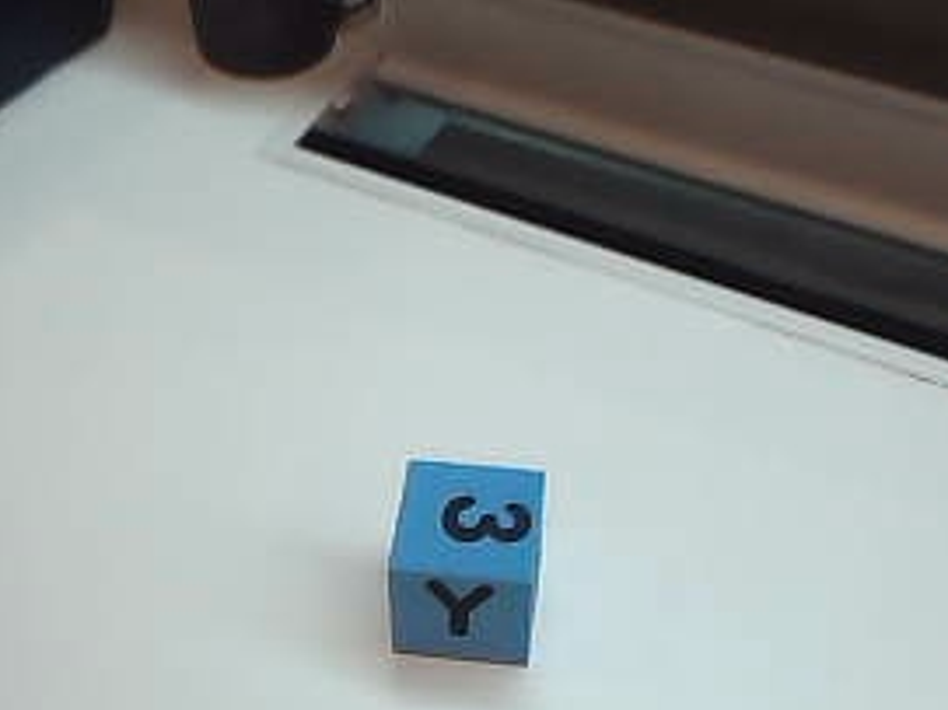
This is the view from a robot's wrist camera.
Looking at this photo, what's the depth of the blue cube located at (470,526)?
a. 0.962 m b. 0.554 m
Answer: b
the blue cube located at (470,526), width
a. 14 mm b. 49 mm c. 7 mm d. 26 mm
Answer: b
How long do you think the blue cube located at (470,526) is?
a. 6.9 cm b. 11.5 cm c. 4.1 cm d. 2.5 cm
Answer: a
